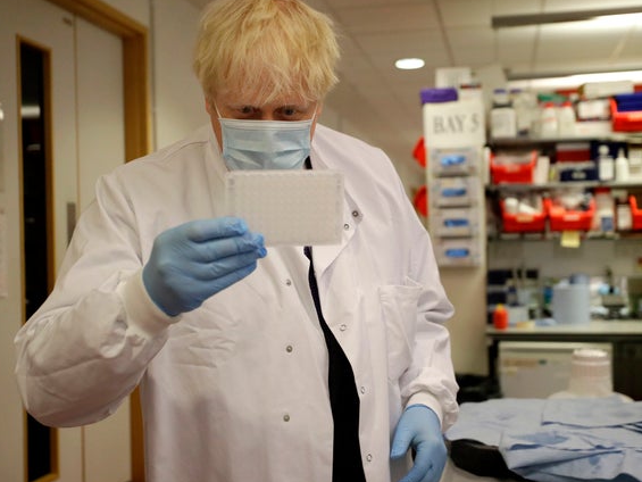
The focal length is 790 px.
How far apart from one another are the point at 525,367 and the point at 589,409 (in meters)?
2.48

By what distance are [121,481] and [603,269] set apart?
3.20 m

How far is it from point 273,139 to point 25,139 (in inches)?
87.3

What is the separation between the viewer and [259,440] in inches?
48.5

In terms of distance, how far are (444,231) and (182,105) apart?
5.40ft

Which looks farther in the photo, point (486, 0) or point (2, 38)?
point (486, 0)

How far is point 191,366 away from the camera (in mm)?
1242

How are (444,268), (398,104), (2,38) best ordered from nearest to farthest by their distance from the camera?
(2,38)
(444,268)
(398,104)

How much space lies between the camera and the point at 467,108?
4.34 meters

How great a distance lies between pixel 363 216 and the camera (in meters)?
1.45

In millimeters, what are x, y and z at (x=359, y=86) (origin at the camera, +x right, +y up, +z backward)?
(369, 1472, -7554)

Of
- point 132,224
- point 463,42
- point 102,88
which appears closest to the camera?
point 132,224

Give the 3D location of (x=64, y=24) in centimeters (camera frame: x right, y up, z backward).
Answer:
(-112, 94, -342)

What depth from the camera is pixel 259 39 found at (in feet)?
3.91

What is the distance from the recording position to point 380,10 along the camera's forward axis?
5081 mm

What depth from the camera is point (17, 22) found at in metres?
3.09

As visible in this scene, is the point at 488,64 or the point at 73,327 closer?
the point at 73,327

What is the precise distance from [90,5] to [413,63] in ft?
12.1

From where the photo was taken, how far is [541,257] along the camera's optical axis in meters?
5.06

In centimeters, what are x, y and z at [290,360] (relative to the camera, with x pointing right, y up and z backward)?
(-5, -19, -125)

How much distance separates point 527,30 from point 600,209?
1676 mm

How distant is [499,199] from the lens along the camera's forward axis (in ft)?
15.8

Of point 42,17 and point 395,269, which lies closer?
point 395,269
